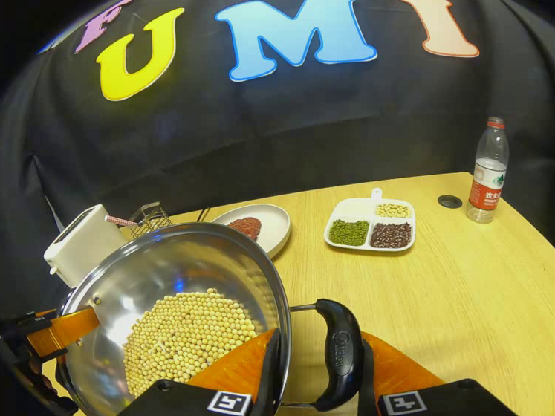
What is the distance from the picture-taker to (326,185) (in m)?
0.64

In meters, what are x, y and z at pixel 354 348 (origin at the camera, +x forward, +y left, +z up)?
(0.088, -0.033, -0.073)

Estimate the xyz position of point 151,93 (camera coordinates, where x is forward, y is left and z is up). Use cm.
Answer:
(53.5, 36.7, 37.3)

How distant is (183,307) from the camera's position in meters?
0.23

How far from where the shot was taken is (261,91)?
1.723ft

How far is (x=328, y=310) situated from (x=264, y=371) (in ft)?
0.17

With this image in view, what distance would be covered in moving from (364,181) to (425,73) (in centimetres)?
38.5

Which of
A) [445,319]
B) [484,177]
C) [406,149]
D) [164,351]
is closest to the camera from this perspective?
[164,351]

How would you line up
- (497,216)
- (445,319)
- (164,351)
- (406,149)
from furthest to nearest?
(406,149) > (497,216) > (445,319) > (164,351)

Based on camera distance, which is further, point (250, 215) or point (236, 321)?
point (250, 215)

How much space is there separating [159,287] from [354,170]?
1.769 ft

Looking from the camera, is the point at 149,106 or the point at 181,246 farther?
the point at 149,106

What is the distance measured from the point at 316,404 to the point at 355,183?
0.60 m

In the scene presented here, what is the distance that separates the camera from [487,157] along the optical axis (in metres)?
0.28

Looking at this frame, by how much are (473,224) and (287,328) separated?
1.413ft

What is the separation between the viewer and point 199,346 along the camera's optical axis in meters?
0.18

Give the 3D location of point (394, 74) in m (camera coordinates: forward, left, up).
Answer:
(0.446, -0.261, 0.380)

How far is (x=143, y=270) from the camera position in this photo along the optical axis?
25.0 centimetres

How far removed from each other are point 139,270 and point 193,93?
0.51m

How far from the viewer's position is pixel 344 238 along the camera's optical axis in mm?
400

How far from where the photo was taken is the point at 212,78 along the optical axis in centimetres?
51.1

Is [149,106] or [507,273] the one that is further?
[149,106]

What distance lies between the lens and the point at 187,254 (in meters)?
0.25
